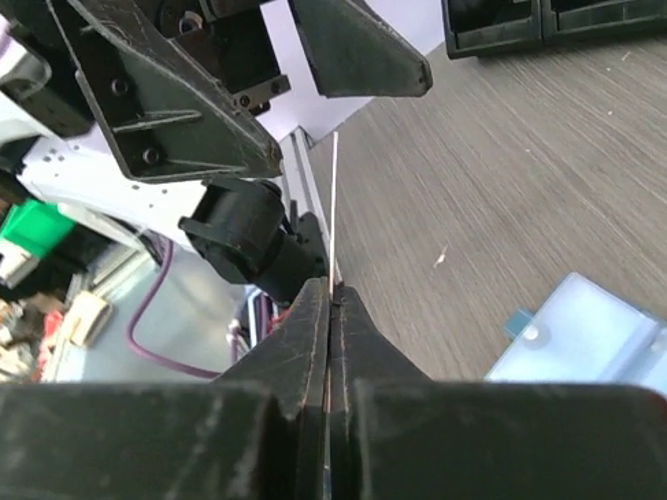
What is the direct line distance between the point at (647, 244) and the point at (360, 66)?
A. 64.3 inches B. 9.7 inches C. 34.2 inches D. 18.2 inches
B
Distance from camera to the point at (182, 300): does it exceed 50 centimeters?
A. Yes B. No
A
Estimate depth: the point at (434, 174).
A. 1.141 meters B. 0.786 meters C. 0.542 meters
C
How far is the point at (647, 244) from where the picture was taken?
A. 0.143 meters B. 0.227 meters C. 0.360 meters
C
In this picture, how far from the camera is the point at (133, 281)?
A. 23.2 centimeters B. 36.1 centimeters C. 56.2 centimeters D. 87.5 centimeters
D
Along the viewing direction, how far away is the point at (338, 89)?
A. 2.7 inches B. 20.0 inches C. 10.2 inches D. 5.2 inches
C
